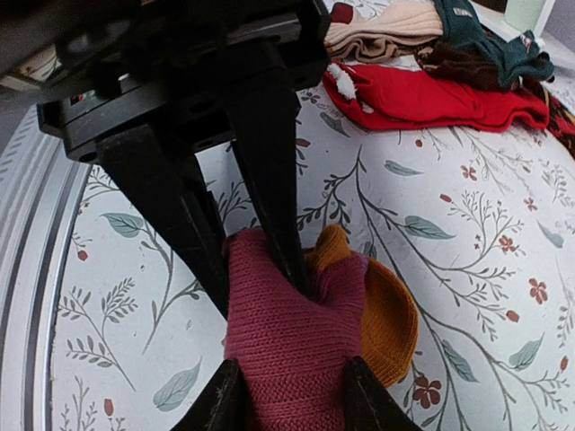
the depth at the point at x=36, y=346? Around 11.7 centimetres
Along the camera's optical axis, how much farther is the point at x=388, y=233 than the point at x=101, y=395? Around 5.2 centimetres
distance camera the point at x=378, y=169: Around 18.6 centimetres
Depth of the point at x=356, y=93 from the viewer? Around 20.7 centimetres
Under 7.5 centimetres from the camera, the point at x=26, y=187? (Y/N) N
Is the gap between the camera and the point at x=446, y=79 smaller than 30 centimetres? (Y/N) Y
